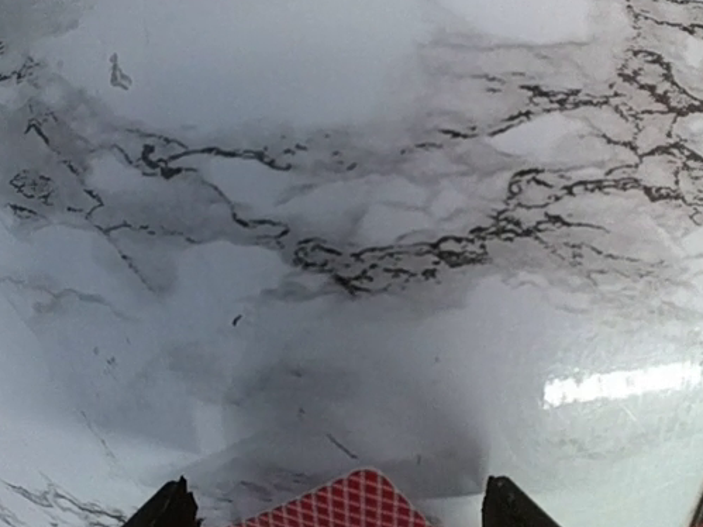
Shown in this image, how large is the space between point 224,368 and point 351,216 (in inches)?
1.70

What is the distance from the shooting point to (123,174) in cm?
8.9

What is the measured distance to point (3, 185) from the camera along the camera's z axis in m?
0.093

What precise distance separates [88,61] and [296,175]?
0.170 feet

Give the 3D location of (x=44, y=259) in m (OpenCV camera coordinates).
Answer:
(-0.073, -0.001, 0.097)

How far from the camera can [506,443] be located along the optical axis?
3.75 inches

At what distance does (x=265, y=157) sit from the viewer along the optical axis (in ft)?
0.276

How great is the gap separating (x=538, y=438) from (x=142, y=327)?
3.56 inches

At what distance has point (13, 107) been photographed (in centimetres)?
8.7

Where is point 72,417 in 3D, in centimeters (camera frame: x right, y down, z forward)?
(-7.6, 4.3, 11.0)

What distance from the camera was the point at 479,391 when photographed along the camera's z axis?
92mm

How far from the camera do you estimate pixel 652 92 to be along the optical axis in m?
0.072

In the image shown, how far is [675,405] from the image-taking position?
0.088 metres

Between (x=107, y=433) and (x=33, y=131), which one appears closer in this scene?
(x=33, y=131)

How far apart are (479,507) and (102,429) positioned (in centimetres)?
9.9

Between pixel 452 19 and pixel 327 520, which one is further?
pixel 327 520

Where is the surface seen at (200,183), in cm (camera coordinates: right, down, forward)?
(-2.9, -1.5, 8.7)

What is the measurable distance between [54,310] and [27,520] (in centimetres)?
10.4

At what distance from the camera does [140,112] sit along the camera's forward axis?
8.5cm

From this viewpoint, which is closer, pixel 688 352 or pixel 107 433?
pixel 688 352
